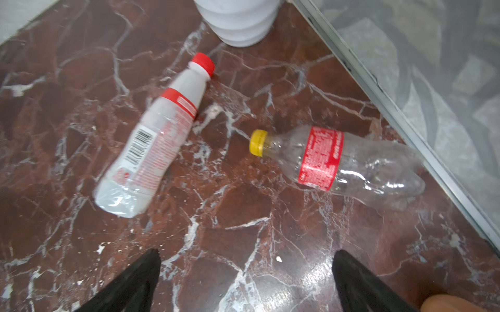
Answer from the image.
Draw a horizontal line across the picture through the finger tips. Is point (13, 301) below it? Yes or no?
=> Yes
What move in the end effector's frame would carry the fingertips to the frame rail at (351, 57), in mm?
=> Right: 145mm, up: 94mm, forward: 209mm
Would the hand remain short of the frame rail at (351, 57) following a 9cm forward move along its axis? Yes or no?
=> Yes
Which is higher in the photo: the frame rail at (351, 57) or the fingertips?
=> The frame rail at (351, 57)
